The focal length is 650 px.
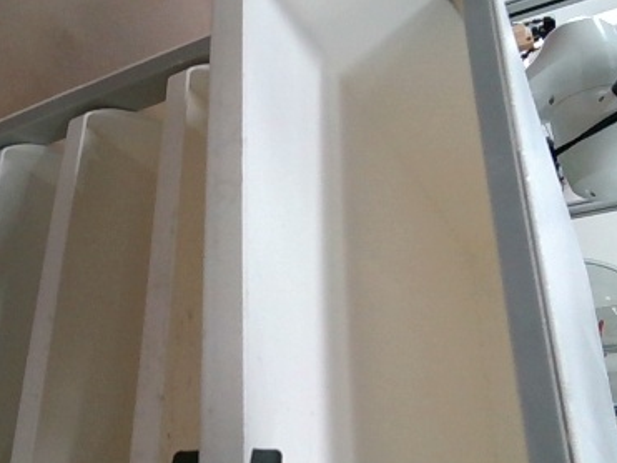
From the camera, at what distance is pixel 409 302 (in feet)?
0.868

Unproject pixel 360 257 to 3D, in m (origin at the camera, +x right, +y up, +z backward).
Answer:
(0.020, -0.010, -0.259)

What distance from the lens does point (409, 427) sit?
0.794ft

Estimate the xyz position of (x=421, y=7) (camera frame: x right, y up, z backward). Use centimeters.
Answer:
(4.4, 8.7, -25.5)

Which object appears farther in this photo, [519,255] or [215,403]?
[519,255]

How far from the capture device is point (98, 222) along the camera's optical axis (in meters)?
0.305

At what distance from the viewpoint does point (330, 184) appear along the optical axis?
0.852ft

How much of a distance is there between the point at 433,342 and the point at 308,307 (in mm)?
67

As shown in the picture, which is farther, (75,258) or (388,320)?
(75,258)

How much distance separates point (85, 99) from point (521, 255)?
230 millimetres

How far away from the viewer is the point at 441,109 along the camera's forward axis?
0.914 ft

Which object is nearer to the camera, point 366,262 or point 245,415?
point 245,415

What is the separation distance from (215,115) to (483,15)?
11.1 centimetres

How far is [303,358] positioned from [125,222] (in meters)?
0.145

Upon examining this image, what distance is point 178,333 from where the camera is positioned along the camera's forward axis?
24.2 cm

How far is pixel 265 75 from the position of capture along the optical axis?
226 millimetres

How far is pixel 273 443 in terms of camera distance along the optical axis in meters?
0.181

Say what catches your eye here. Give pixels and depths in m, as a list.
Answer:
- drawer [396, 253]: 0.271 m
